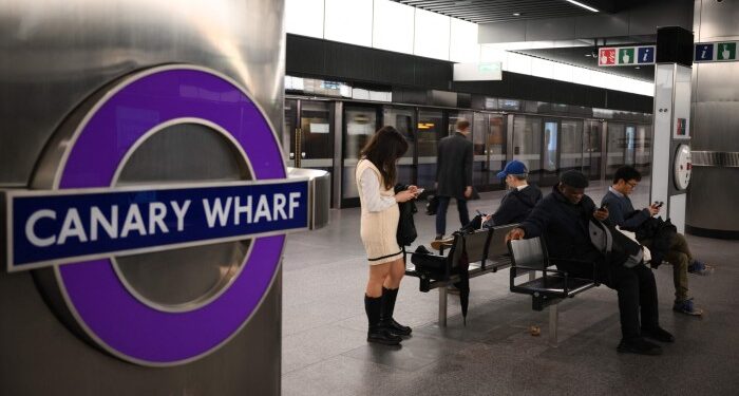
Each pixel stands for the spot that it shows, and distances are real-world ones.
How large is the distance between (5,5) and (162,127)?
1.23 feet

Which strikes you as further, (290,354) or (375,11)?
(375,11)

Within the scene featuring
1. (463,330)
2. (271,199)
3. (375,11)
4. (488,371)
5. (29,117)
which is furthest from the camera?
(375,11)

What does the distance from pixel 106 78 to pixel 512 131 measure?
67.7 ft

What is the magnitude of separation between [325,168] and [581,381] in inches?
414

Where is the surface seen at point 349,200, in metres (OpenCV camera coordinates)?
(-0.40, 0.04, 15.88)

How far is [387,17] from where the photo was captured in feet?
52.8

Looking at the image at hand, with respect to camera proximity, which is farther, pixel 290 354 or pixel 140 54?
pixel 290 354

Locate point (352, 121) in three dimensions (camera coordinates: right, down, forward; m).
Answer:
(-0.35, -1.53, 15.59)

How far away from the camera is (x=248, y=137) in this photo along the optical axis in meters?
1.80

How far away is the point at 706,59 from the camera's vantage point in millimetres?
11633

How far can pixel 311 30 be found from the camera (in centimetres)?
1427

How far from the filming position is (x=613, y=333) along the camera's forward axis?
6.30 metres

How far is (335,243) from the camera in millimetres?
10828

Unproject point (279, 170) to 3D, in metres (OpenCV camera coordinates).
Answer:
(-0.22, -0.07, 1.88)

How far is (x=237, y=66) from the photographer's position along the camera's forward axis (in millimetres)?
1800

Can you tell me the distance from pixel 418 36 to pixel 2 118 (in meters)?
16.2

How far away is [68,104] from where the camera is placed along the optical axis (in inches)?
57.7

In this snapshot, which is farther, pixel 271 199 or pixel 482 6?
pixel 482 6

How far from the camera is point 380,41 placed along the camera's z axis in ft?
52.4

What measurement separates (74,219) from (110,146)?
0.53ft

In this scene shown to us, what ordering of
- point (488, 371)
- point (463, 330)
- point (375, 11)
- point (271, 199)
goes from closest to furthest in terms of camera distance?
point (271, 199), point (488, 371), point (463, 330), point (375, 11)

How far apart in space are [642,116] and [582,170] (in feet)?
17.7
